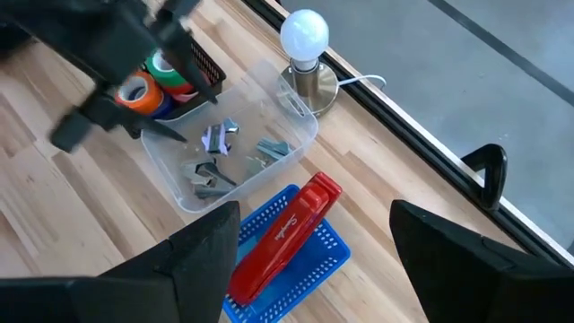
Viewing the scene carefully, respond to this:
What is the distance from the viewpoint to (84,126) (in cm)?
24.4

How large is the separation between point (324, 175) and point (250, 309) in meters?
0.18

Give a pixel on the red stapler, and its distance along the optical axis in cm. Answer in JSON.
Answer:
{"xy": [282, 235], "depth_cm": 30.7}

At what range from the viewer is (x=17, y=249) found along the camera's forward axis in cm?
39.1

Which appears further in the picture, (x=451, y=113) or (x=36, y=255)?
(x=451, y=113)

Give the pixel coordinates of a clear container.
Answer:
(300, 118)

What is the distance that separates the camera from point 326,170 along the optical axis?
43.6 centimetres

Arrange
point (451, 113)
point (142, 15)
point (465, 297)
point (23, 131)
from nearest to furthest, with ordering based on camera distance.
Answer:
1. point (465, 297)
2. point (142, 15)
3. point (23, 131)
4. point (451, 113)

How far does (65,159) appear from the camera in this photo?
432 millimetres

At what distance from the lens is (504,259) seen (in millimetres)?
64

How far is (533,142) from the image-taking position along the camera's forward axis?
4.480 feet

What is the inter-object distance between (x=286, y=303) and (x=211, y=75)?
1.132ft

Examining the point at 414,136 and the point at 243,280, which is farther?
the point at 414,136

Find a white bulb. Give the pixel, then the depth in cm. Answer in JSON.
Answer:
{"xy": [305, 36], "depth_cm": 33.6}

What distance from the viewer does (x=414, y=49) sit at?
152.1 cm

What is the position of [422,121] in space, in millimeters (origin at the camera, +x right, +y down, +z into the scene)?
(618, -186, 1390)

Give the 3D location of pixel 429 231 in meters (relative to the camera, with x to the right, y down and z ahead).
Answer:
(0.038, 0.020, 0.082)

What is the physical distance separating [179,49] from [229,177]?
0.662 feet

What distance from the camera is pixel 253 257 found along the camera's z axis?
0.32 metres

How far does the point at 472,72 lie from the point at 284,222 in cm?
158.6

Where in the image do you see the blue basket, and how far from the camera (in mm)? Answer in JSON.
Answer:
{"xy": [334, 253], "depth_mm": 362}
